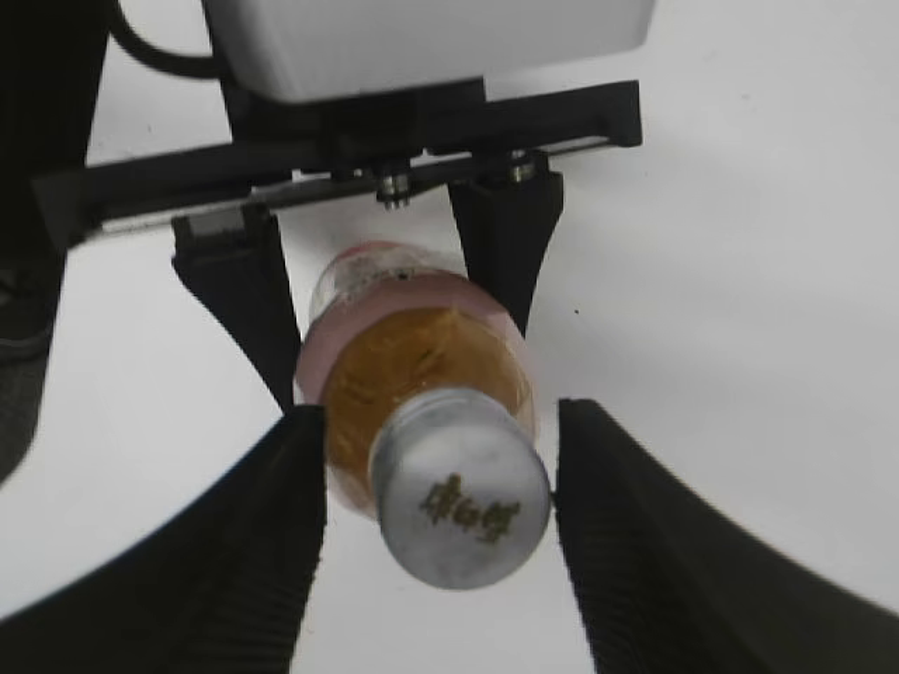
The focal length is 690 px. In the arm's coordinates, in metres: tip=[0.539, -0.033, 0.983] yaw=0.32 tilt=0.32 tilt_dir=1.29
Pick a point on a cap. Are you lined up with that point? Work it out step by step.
Cap: pixel (460, 507)
Going straight down, the gripper lands at: (446, 456)
Error right in the image ≈ -0.002 m
Error up in the image ≈ 0.000 m
Image right, in the arm's axes = (cos(yaw), sin(yaw)) = (cos(0.32), sin(0.32)) = (0.949, 0.315)
Image up, in the arm's axes = (-sin(yaw), cos(yaw)) = (-0.315, 0.949)
Move = error right * image right + error up * image up = -0.002 * (0.949, 0.315) + 0.000 * (-0.315, 0.949) = (-0.002, -0.001) m
Target = tip + move = (0.539, -0.033) + (-0.002, -0.001) = (0.537, -0.034) m
Distance to move = sqrt((-0.002)^2 + (-0.001)^2) = 0.002 m
Lined up (within 0.02 m)? 0.002 < 0.02, so yes
